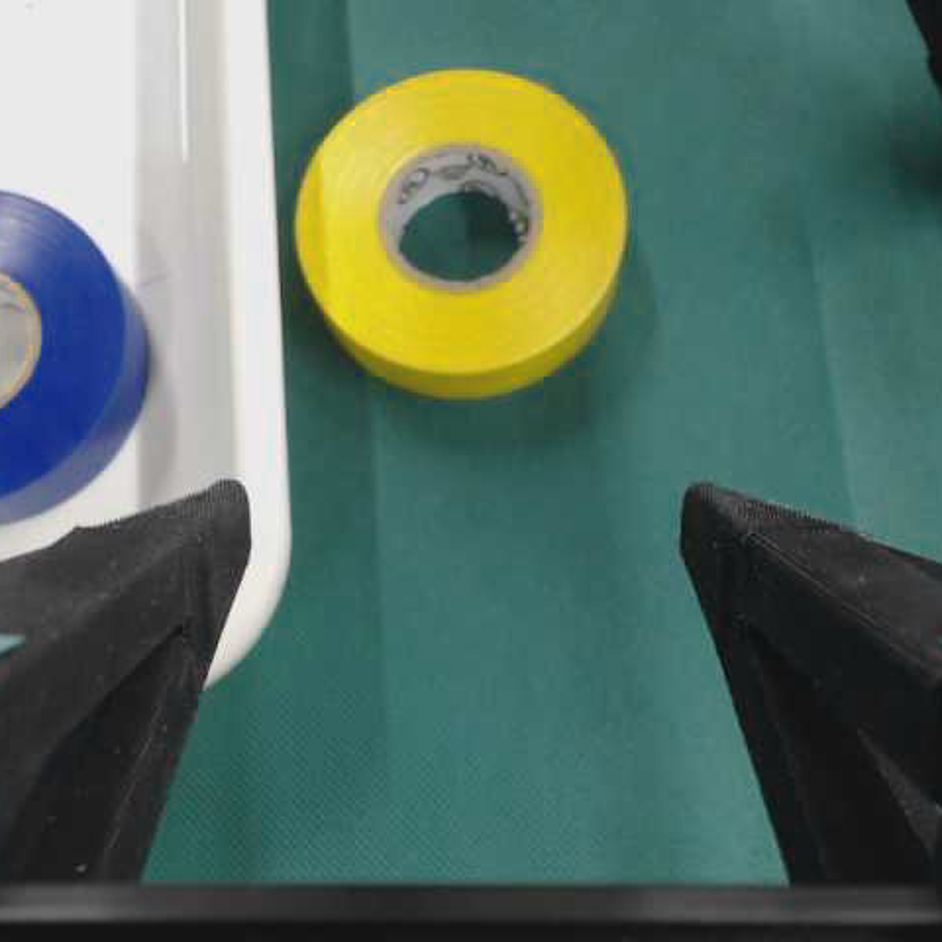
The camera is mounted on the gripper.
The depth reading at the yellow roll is 28.2 cm.
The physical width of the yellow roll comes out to 7.2 cm.
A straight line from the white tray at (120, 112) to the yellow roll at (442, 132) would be 8.4 cm long.
